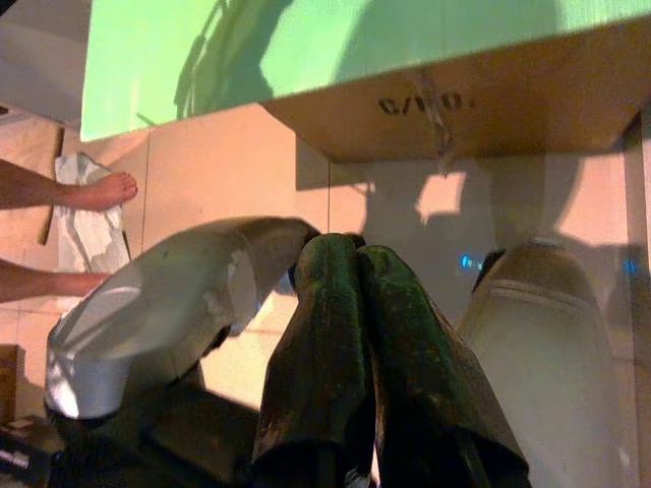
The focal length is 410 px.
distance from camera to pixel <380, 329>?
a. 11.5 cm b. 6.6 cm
b
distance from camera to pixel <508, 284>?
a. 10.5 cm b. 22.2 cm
b
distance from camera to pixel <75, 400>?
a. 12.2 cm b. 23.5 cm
b
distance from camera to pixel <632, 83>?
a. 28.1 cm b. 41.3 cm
b
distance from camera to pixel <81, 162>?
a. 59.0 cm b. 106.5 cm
b
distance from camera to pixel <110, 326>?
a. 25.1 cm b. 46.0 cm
a
